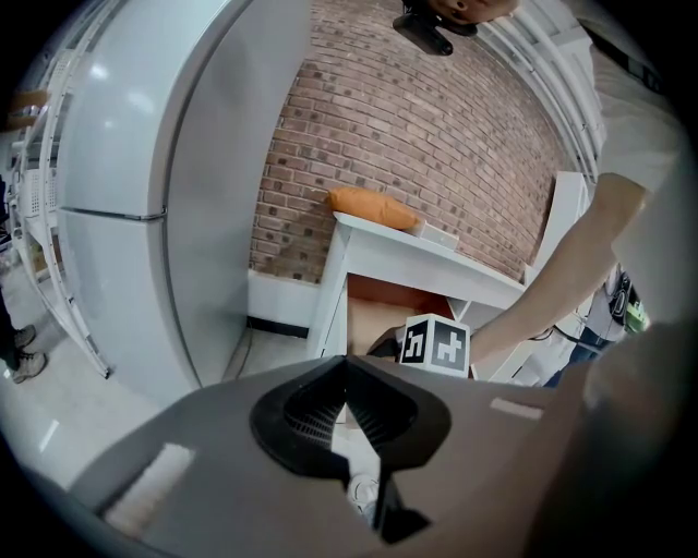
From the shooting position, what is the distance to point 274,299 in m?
0.866

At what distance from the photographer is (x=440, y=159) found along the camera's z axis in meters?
0.703

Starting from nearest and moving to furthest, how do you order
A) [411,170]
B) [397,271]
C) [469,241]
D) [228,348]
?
[397,271] < [228,348] < [411,170] < [469,241]

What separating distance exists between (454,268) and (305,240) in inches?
26.29

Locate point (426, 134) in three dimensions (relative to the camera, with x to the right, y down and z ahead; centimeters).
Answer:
(41.0, -73.3, 64.3)

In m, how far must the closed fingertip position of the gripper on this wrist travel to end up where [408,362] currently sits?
0.120

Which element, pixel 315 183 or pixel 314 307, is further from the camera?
pixel 314 307

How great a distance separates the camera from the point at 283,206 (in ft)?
2.329

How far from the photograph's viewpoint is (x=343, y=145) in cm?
63.5

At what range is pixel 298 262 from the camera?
0.830m

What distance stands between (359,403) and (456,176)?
1.107 m

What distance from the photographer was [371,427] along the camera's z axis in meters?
0.077

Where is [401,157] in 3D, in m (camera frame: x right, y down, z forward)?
(0.268, -0.586, 0.685)

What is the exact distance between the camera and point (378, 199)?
60.3 centimetres

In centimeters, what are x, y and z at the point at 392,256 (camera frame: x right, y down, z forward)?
(7.6, -3.4, 27.2)

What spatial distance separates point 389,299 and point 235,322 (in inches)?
28.01

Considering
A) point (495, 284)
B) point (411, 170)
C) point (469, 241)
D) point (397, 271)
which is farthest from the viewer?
point (469, 241)

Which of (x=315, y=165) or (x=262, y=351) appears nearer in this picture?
(x=315, y=165)

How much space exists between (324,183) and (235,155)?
16.49 inches

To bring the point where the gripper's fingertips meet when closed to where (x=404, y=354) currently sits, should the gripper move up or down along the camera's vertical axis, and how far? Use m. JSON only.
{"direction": "down", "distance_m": 0.053}

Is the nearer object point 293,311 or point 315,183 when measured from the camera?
point 315,183

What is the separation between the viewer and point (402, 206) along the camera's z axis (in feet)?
2.088

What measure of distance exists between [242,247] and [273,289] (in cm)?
29.0

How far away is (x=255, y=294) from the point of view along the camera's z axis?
83.9cm

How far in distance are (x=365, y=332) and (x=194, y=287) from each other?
0.441 metres

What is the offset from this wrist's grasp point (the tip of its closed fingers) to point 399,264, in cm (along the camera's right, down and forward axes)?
(8.4, -7.5, 17.1)

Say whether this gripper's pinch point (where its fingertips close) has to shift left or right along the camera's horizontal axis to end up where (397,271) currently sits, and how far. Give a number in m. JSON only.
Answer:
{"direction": "right", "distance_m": 0.083}
